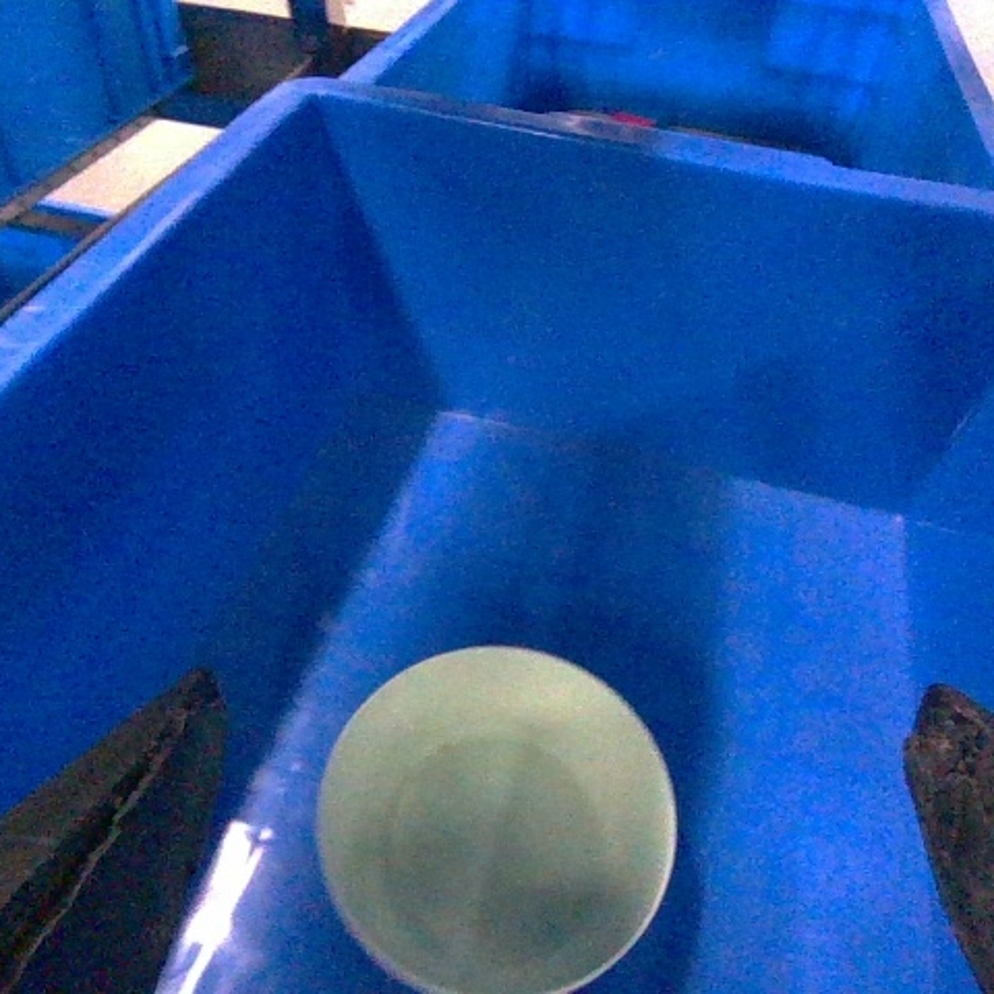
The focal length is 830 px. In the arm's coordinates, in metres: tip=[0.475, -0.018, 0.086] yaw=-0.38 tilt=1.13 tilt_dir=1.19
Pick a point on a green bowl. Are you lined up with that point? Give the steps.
Green bowl: pixel (495, 845)
Spot straight below the gripper: (525, 948)
Gap right in the image ~ -0.010 m
Gap up in the image ~ 0.037 m
Image right, in the arm's axes = (cos(yaw), sin(yaw)) = (cos(-0.38), sin(-0.38)) = (0.929, -0.371)
Image up, in the arm's axes = (-sin(yaw), cos(yaw)) = (0.371, 0.929)
Move = gap right * image right + gap up * image up = -0.010 * (0.929, -0.371) + 0.037 * (0.371, 0.929) = (0.004, 0.038) m
Target = tip + move = (0.475, -0.018) + (0.004, 0.038) = (0.479, 0.020) m
Length of the move = sqrt(0.004**2 + 0.038**2) = 0.038 m
Lined up (within 0.02 m)? 0.038 >= 0.02, so no
